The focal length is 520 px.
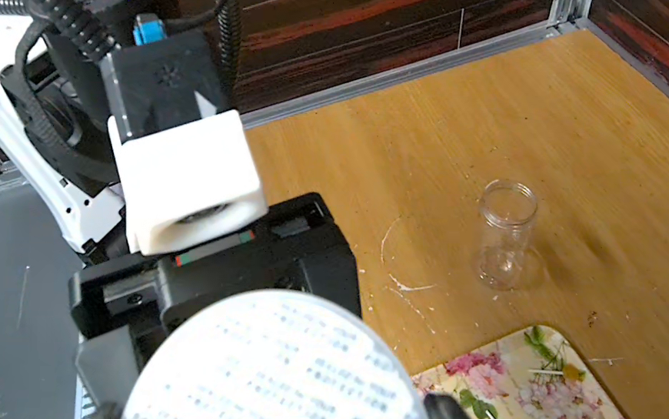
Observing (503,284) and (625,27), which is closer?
(503,284)

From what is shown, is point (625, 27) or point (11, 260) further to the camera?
point (625, 27)

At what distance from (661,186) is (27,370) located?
794 mm

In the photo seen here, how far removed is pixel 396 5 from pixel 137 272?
2.416ft

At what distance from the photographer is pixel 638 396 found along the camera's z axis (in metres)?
0.560

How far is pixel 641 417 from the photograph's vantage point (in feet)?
1.803

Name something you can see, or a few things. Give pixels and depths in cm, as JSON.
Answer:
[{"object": "small jar", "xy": [508, 236], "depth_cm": 55.9}]

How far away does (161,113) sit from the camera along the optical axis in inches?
4.84

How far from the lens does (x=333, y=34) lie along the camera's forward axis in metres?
0.826

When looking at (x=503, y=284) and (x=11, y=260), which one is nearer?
(x=503, y=284)

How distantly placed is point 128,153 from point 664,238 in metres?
0.676

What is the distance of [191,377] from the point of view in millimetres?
85

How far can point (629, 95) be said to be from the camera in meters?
0.788

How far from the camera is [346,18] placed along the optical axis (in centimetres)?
81.4

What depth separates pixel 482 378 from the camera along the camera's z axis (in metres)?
0.572

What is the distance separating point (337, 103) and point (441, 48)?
228 mm

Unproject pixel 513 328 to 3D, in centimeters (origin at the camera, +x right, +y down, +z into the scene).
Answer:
(18.2, 11.2, 60.3)

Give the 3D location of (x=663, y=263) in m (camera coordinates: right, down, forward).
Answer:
(0.351, 0.048, 0.637)
